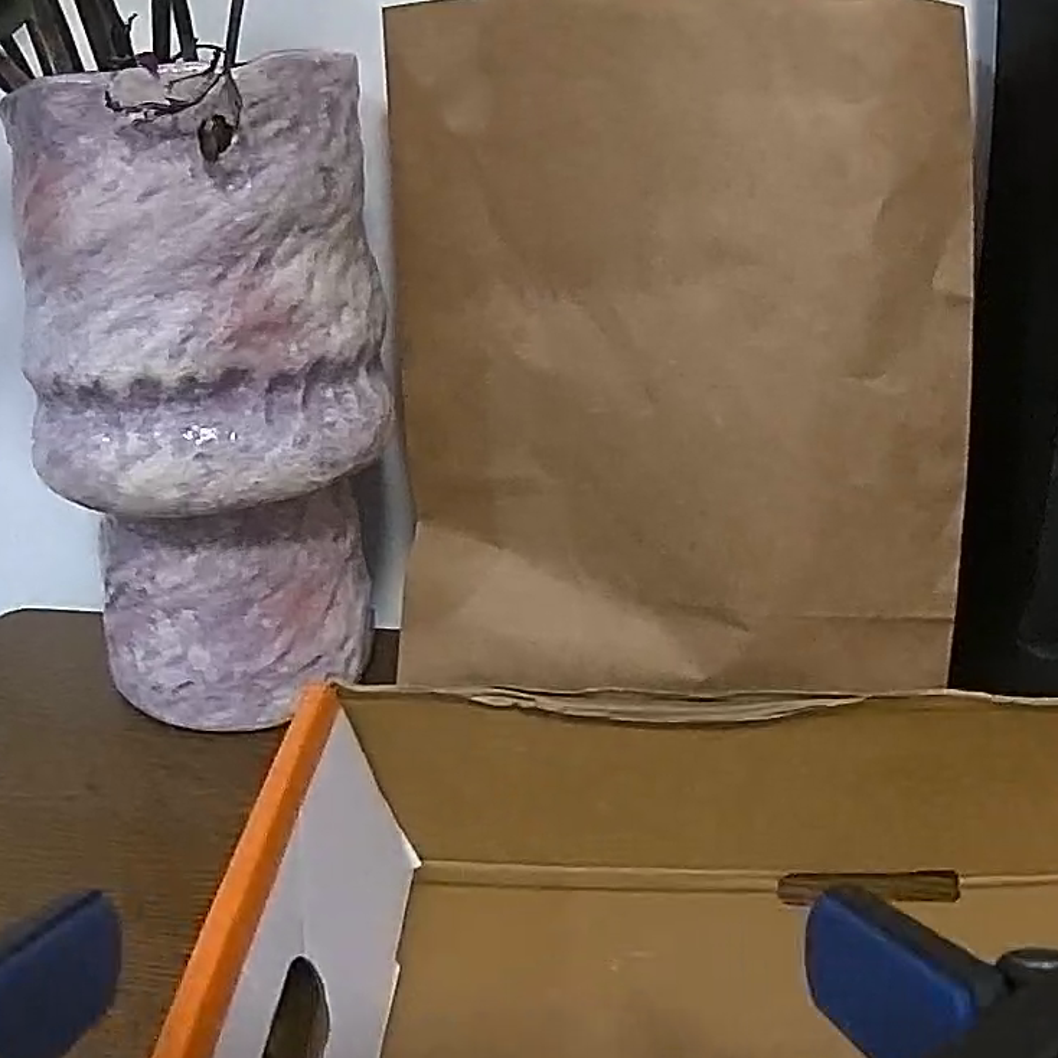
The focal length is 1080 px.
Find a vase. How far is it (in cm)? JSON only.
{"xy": [202, 303], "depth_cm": 31.3}
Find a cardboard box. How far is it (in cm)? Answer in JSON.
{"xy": [531, 907], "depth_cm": 31.0}
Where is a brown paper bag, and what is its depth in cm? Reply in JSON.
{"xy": [683, 218], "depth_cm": 33.1}
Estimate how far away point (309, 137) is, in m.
0.31
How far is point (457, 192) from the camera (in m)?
0.36
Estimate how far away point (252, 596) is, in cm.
37.9
